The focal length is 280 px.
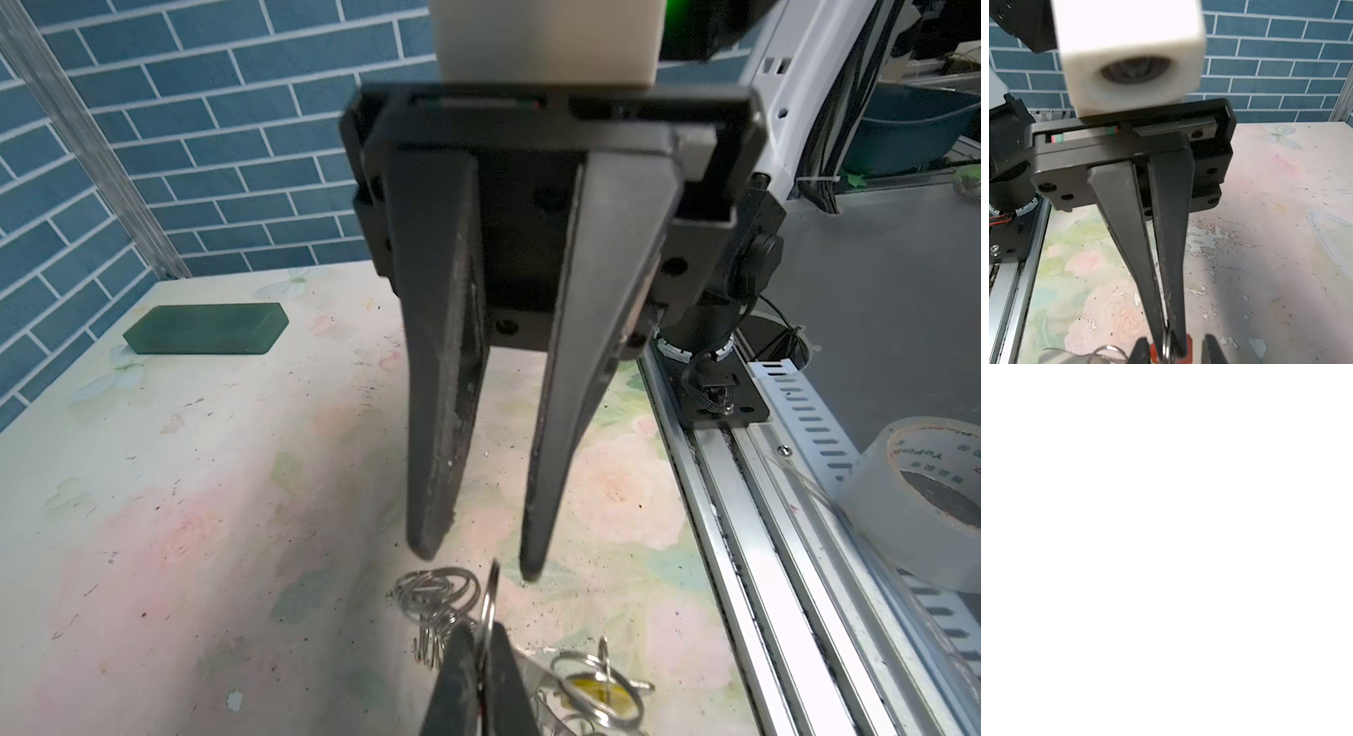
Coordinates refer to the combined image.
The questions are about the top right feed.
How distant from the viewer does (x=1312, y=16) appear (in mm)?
637

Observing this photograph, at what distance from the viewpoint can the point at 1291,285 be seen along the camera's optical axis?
0.358 meters

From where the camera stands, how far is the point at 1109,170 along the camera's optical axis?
0.376 ft

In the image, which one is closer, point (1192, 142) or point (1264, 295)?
point (1192, 142)

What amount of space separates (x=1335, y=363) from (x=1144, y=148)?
320mm

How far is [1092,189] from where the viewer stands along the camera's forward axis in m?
0.115

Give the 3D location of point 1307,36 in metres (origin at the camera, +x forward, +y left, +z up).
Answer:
(0.662, -0.321, 0.319)

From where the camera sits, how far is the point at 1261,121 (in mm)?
781

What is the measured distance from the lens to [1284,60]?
0.688 meters

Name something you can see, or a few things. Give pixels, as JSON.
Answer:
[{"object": "red key", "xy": [1188, 348]}]

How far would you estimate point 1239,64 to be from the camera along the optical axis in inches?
26.62

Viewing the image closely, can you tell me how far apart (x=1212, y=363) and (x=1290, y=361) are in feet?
0.903

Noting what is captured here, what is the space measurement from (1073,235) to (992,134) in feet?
0.527

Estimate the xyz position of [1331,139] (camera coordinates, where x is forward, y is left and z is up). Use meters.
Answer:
(0.669, -0.387, 0.094)

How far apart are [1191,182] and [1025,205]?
35.7 centimetres

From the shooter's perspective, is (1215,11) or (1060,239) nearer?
(1060,239)

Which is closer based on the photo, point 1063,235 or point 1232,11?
point 1063,235

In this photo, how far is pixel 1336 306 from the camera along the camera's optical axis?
34.0cm
